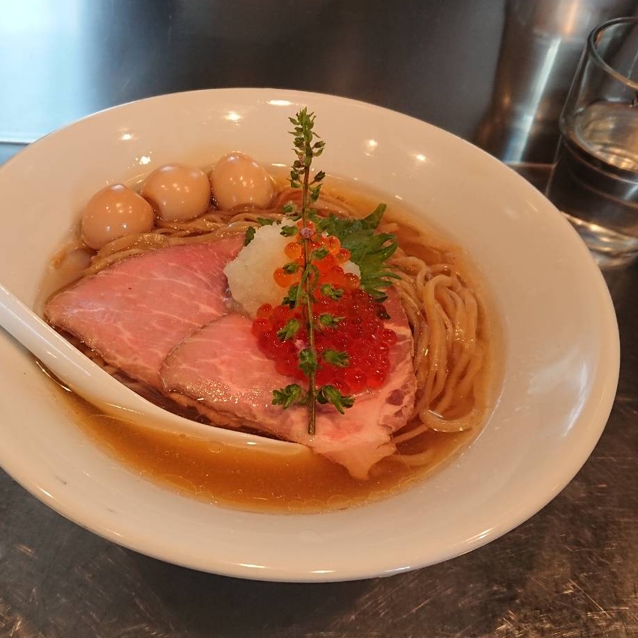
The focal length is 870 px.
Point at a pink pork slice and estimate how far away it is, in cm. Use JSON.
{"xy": [254, 380], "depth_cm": 29.3}
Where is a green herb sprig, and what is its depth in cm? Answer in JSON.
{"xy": [309, 279], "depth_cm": 28.1}
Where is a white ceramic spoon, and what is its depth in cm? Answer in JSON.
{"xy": [30, 328], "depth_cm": 27.4}
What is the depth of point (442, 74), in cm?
40.6
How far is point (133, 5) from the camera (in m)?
0.388
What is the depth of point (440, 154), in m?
0.342
